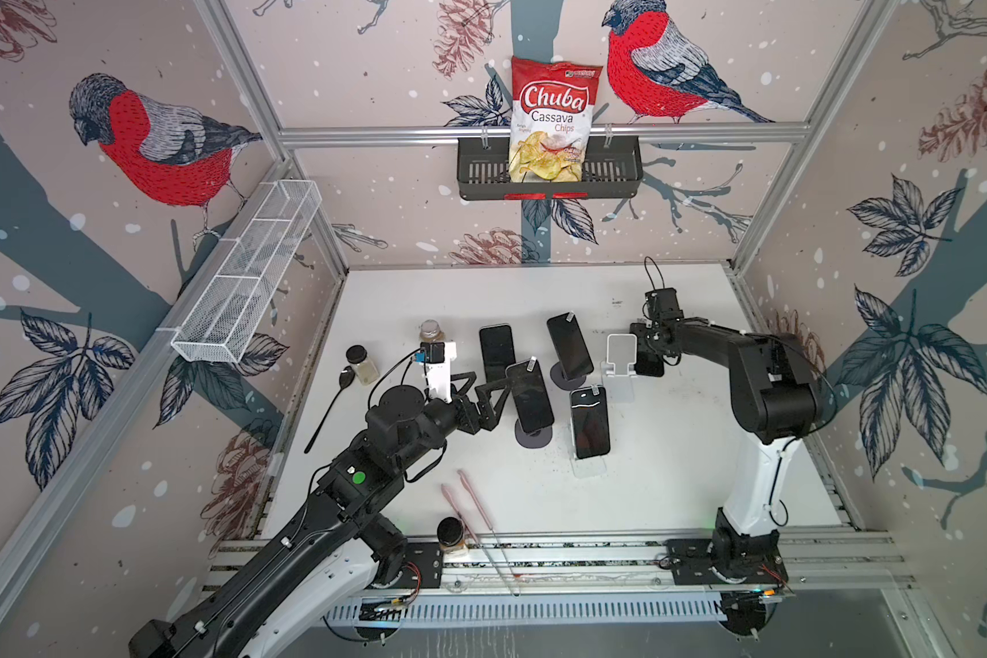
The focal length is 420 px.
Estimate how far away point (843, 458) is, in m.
0.89
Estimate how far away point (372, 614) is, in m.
0.73
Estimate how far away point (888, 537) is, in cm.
78.5
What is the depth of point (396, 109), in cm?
93.1
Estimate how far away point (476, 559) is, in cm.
77.4
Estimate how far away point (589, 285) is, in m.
1.25
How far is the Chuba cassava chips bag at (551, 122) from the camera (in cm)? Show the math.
True size ≈ 23.5 cm
Edge pixels: (545, 181), (557, 62)
Apparent size = √((557 - 545)² + (181 - 62)²) = 120 px
Distance from the camera = focal length · true size / apparent size = 420 · 23.5 / 120 = 82.2 cm
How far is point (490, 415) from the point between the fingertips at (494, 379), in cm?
9.5
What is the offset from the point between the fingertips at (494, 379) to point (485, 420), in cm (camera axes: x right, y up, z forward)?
-0.8, -4.5, -8.7
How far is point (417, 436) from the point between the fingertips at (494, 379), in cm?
18.8
